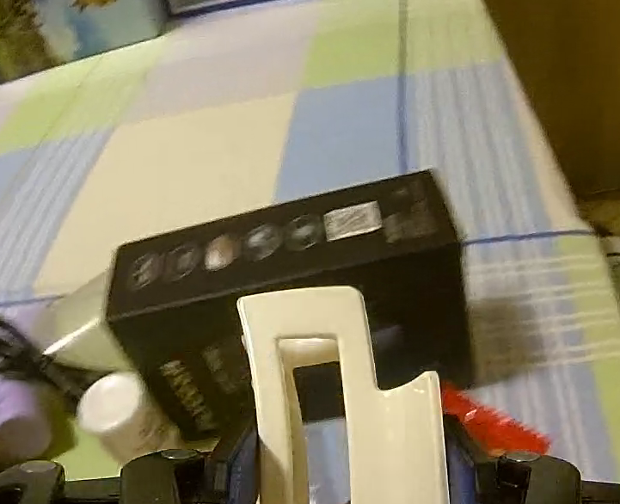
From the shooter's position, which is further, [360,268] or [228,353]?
[228,353]

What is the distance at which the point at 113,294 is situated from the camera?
224 mm

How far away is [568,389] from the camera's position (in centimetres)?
23.7

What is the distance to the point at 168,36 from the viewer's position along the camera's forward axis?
58.5 centimetres

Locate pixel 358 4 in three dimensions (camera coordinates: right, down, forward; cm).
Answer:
(4.1, -21.9, 53.9)

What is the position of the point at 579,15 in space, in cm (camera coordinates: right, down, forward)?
(30.9, -27.9, 66.7)

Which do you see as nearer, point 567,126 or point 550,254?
point 550,254

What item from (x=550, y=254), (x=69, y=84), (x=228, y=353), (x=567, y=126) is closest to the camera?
(x=228, y=353)

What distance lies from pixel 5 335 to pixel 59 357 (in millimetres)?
30

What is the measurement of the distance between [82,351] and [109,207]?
13.8 cm

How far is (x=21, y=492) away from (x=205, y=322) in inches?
5.51

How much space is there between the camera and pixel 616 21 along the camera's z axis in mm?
668

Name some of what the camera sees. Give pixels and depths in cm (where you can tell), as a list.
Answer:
- small white bottle (119,406): 22.6 cm
- black product box (299,281)

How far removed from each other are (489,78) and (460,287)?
0.794 ft

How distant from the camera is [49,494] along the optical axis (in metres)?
0.079

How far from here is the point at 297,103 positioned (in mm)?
439

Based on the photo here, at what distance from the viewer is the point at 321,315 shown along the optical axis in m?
0.134

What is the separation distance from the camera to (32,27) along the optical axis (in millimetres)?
577
